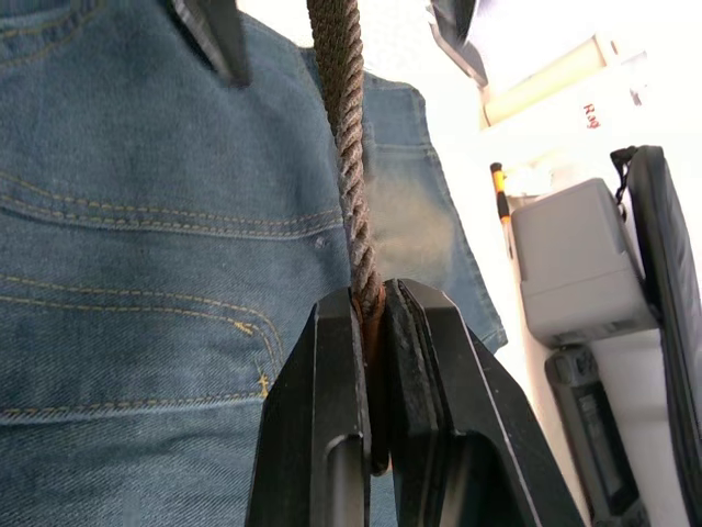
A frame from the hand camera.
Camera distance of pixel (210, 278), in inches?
roughly 7.6in
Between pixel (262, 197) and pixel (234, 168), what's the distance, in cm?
roughly 2.0cm
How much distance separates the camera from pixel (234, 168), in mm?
roughly 218mm
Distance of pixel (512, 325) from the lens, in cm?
roughly 51.4cm
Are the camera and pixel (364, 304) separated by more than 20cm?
no
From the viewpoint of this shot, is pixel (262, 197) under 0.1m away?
no
